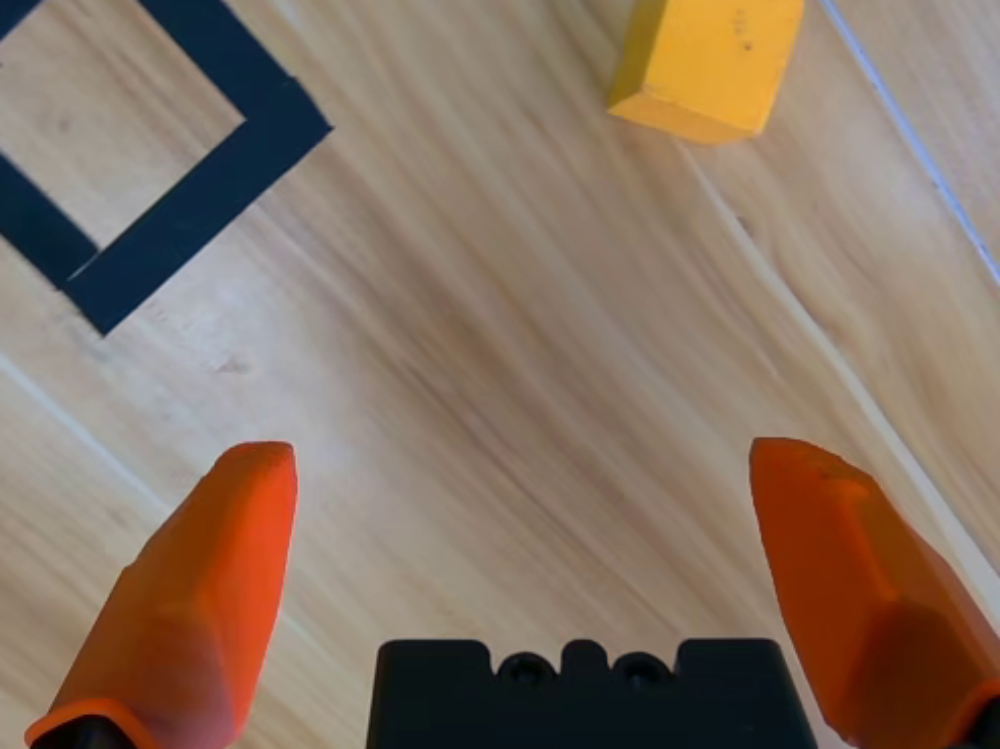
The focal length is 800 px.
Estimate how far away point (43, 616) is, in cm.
28.0
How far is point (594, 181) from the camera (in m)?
0.271
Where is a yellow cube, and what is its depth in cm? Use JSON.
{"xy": [709, 49], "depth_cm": 22.7}
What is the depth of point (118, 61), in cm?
24.2
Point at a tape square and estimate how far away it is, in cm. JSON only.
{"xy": [201, 205], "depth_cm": 25.5}
